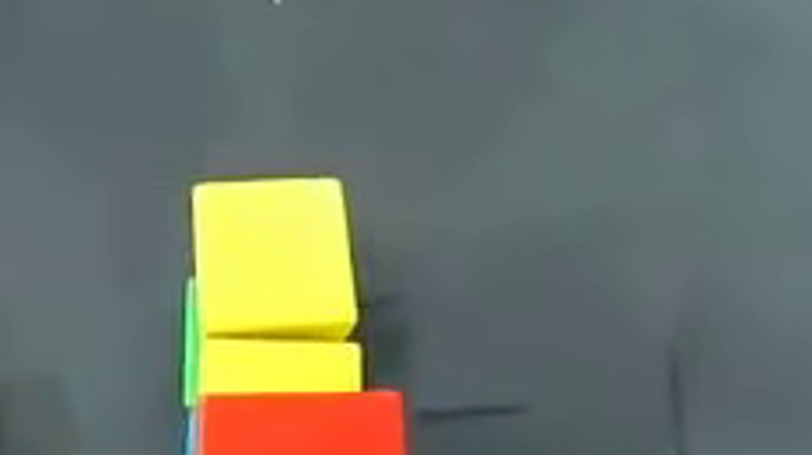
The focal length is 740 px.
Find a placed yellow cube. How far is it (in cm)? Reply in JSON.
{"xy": [229, 365], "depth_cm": 13.4}
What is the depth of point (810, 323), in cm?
24.7
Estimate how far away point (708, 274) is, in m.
0.25
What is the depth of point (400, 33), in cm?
27.0
